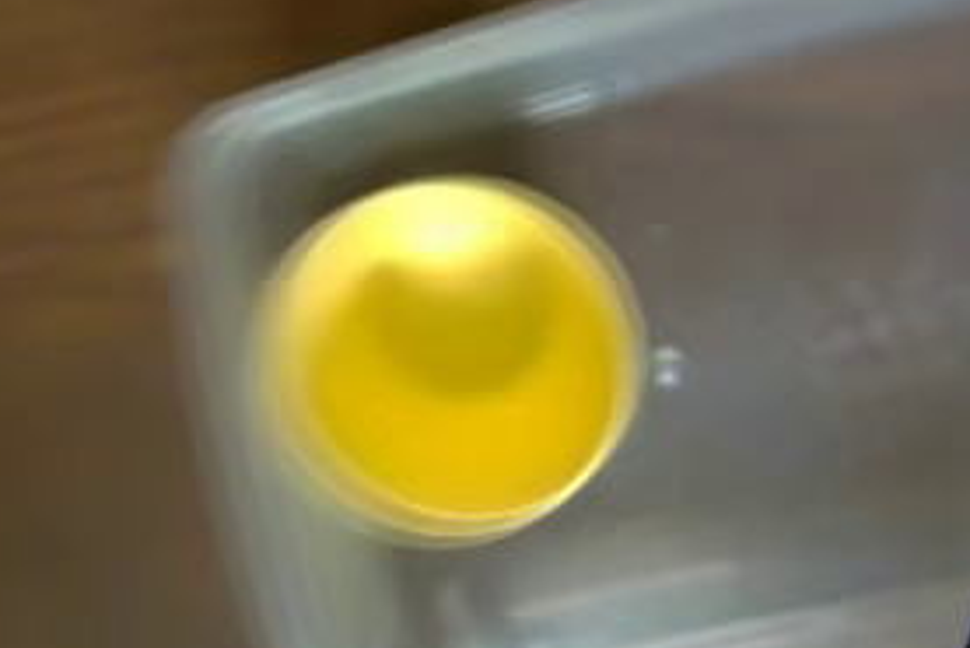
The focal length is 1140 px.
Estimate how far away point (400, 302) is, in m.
0.26
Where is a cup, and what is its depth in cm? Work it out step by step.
Location: (446, 352)
Endpoints: (274, 430), (625, 290)
Span in pixels = sqrt((625 - 274)**2 + (430 - 290)**2) = 378 px
Actual span ~ 8.1 cm
Depth = focal length * actual span / span in pixels = 1140 * 8.1 / 378 = 24.4 cm
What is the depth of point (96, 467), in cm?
34.3
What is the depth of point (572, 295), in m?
0.25
